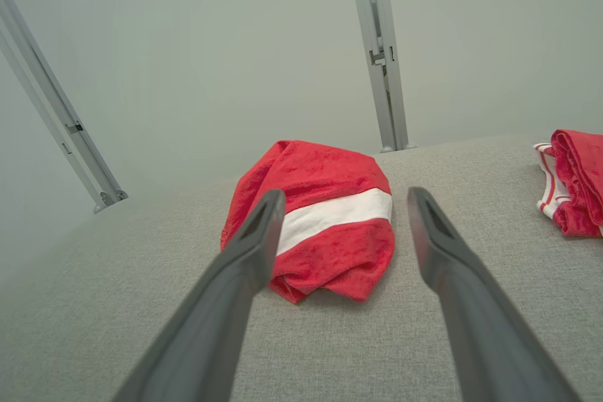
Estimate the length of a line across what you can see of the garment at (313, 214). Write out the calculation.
Real size ~ 15.6 cm
Edges: (292, 301), (331, 147)
Apparent size = sqrt((331 - 292)**2 + (301 - 147)**2) = 159 px
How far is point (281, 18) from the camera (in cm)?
77.9
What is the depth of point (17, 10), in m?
0.86
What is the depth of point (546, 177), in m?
0.36
